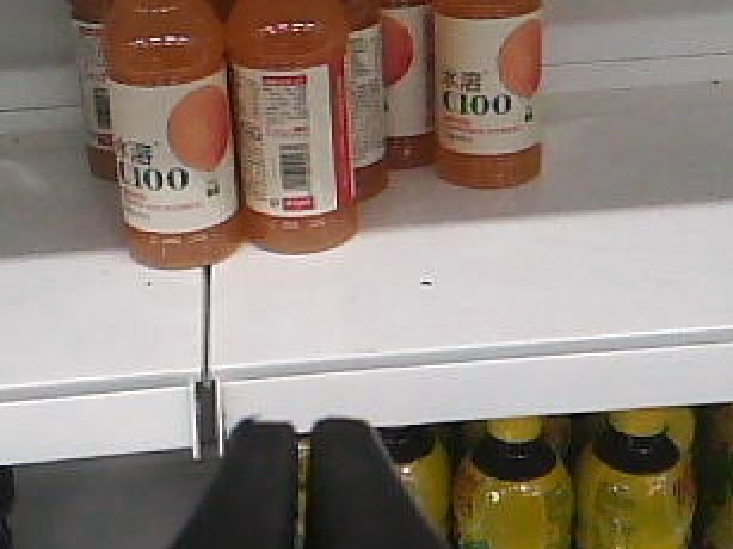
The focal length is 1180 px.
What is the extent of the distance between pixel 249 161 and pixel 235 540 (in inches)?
21.16

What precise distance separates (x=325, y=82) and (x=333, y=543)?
520 mm

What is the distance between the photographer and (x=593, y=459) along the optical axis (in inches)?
26.75

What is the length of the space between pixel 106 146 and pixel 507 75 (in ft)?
0.813

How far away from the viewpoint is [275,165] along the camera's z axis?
0.617 m

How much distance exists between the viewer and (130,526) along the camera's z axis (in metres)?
0.906

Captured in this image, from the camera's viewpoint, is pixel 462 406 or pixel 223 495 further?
pixel 462 406

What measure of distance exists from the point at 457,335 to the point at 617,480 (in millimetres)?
169

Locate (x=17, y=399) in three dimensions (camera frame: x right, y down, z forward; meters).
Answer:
(-0.152, 0.055, 0.512)

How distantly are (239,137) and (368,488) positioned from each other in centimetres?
52.8

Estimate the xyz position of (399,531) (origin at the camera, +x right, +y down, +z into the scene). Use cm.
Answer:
(0.3, 2.0, 9.5)

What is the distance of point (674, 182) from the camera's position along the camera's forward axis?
70.9 cm

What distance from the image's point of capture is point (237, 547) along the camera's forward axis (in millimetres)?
91

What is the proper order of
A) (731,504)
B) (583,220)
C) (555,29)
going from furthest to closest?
(555,29) → (731,504) → (583,220)

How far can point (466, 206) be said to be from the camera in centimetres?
68.8

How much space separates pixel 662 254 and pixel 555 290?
0.228ft

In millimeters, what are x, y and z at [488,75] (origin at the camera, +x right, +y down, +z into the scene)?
(70, -115, 677)

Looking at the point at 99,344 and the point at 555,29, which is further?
the point at 555,29

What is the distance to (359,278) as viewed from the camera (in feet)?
2.011

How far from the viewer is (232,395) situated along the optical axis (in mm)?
544

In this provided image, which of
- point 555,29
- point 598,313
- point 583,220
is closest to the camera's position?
point 598,313

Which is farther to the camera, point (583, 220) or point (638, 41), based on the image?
point (638, 41)

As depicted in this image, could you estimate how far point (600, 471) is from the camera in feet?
2.214
